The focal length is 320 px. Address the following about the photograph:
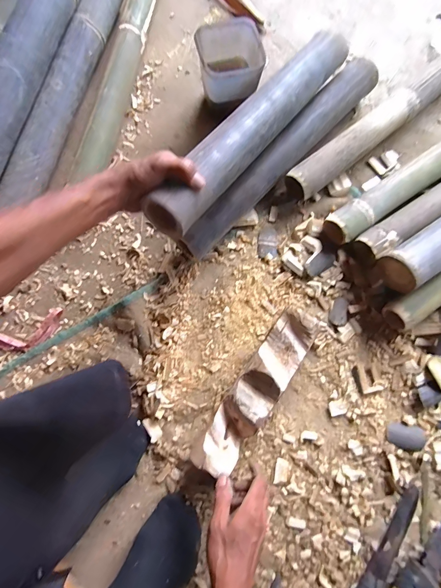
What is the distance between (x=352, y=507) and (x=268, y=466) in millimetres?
149

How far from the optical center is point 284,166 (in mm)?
589

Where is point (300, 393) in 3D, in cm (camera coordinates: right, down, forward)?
(14.3, 17.7, 57.1)

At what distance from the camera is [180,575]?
491mm

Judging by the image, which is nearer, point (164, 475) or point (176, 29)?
point (164, 475)

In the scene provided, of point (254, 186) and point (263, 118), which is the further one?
point (254, 186)

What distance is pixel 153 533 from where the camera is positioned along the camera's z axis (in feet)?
1.622

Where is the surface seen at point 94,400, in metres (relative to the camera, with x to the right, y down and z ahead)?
(-0.122, 0.104, 0.310)

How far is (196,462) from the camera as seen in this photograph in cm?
49.5

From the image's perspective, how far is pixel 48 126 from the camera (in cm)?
57.7

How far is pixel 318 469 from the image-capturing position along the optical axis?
0.539 m

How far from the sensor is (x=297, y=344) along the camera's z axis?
544 millimetres

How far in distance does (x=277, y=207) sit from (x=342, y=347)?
0.965ft

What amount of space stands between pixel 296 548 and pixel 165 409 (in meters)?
0.304

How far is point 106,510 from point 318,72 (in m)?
0.812

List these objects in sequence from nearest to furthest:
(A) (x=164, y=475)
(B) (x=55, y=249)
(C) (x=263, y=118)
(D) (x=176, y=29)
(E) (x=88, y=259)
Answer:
(B) (x=55, y=249) → (C) (x=263, y=118) → (A) (x=164, y=475) → (E) (x=88, y=259) → (D) (x=176, y=29)

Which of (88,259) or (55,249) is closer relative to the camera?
(55,249)

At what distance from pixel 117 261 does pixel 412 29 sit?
0.818 meters

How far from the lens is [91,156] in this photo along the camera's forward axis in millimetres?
608

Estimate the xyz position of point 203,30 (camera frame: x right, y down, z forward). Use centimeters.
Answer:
(-2.9, -45.5, 55.2)

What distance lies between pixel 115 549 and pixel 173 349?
326mm

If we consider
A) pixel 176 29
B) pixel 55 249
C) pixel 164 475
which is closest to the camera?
pixel 55 249

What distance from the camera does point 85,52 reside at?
61.0 centimetres
